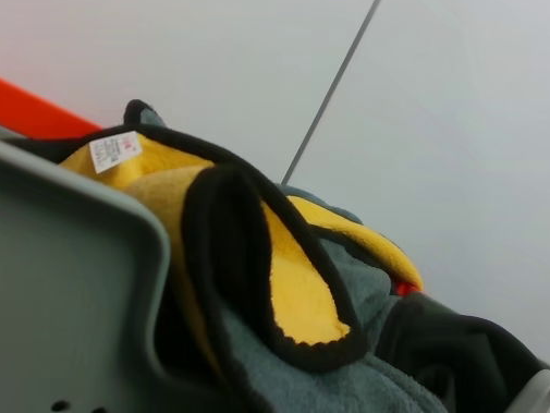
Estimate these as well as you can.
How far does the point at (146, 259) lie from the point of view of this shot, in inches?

Roughly 6.2 inches.

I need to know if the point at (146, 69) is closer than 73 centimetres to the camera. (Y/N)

Y.

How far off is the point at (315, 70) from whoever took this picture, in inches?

Roughly 18.1 inches.

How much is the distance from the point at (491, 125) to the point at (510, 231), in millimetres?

Roughly 90 millimetres.

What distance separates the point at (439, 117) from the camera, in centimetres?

Roughly 50.0 centimetres.

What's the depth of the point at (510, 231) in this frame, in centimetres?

Roughly 54.1 centimetres.

